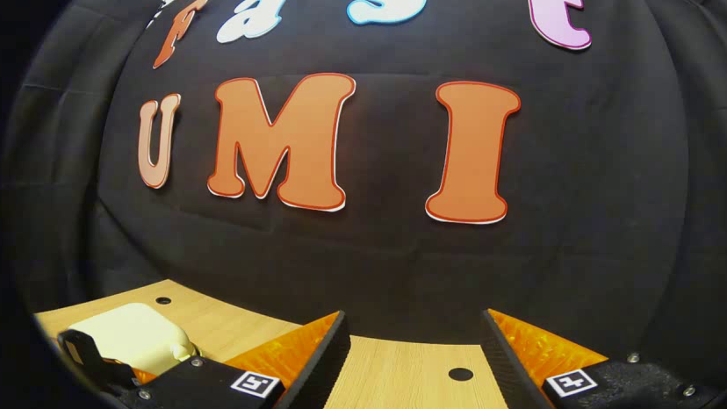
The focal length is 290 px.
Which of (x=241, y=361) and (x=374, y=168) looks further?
(x=374, y=168)

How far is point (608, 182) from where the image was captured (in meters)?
0.424

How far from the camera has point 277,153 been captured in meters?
0.567

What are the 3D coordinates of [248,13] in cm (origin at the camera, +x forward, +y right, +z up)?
(59.1, -37.5, 61.4)

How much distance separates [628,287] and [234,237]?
985mm

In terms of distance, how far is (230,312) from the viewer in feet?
2.249

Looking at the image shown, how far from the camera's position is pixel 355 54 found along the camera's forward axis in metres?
0.518

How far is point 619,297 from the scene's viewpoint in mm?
440

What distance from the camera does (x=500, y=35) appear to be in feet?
1.453

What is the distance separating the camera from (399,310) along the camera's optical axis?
0.585m

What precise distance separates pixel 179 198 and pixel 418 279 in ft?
2.155

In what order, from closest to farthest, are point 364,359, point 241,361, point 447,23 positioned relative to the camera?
point 241,361
point 447,23
point 364,359

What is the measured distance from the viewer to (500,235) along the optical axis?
49.6cm

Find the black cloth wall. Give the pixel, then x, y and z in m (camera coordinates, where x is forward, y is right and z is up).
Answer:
(392, 269), at (0.560, 0.055, -0.152)

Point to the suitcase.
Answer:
(128, 333)

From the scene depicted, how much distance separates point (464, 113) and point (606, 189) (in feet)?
1.189

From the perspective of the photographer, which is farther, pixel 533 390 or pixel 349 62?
pixel 349 62

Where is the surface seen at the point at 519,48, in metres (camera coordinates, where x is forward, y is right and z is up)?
(0.438, 0.314, 0.375)

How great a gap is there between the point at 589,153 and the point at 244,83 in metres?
0.799
